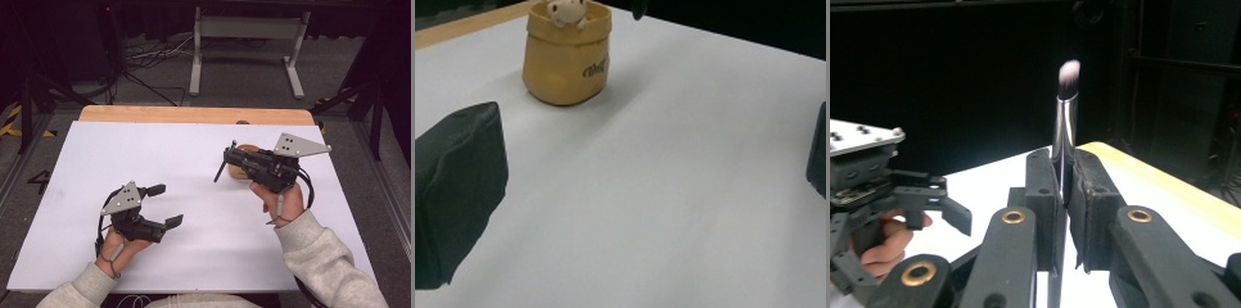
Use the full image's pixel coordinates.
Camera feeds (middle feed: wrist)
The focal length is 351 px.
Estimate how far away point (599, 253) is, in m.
0.201
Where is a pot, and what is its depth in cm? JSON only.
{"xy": [565, 60], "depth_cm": 30.1}
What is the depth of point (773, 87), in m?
0.407
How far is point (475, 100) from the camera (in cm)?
32.1
